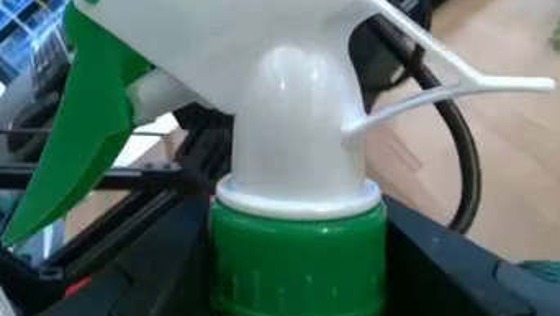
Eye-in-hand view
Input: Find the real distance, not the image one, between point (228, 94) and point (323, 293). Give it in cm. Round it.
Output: It's about 3 cm.
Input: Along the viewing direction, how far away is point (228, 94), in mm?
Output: Around 87 mm.
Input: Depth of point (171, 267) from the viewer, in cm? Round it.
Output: I'd estimate 7 cm.
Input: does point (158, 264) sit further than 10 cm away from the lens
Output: No.
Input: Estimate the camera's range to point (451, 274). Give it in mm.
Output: Close to 73 mm.
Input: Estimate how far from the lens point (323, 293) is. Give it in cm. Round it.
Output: The depth is 8 cm.
